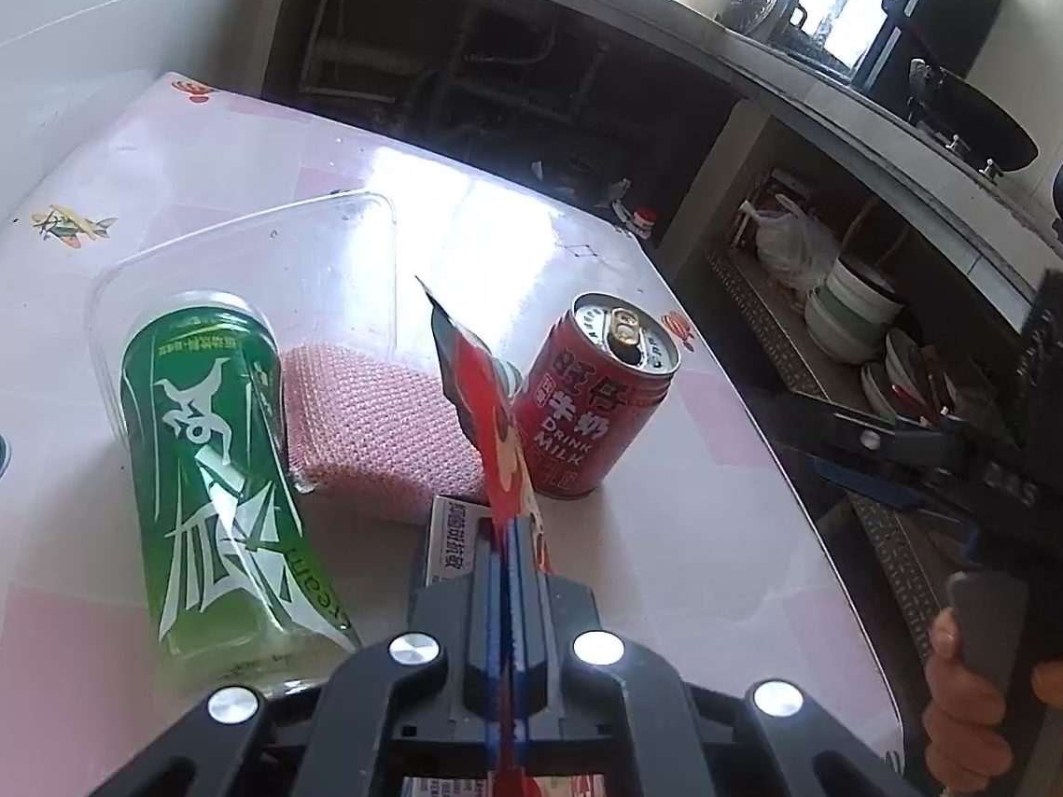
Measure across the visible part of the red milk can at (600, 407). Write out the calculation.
Real span: about 6.0 cm
Opposite edges: (535, 360), (638, 434)
Apparent span = sqrt((638 - 535)^2 + (434 - 360)^2) = 127 px
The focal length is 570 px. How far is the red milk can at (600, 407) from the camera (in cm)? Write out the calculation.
Depth = focal length * real span / apparent span = 570 * 6.0 / 127 = 26.9 cm
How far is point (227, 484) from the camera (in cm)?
15.8
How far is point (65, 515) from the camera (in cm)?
18.1
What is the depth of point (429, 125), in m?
1.427
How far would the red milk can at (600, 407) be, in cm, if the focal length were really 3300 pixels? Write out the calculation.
Depth = focal length * real span / apparent span = 3300 * 6.0 / 127 = 155.9 cm
